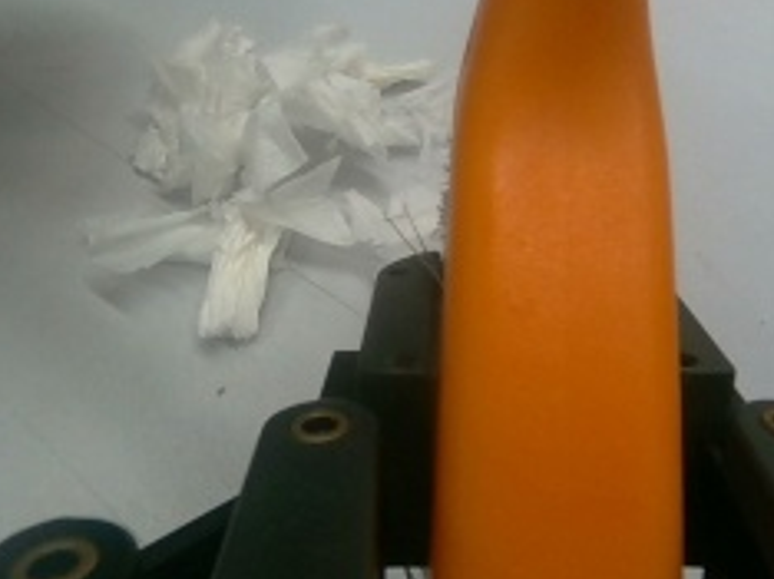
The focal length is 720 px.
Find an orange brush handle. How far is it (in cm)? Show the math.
Position in the image: (560, 445)
Edge pixels: (448, 271), (673, 271)
Span in pixels = 673 − 448 = 225 px
Real span ≈ 2.3 cm
Distance = focal length × real span ÷ span in pixels = 720 × 2.3 ÷ 225 = 7.4 cm
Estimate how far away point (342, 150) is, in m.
0.263
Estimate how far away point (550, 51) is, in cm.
8.0
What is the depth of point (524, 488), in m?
0.066
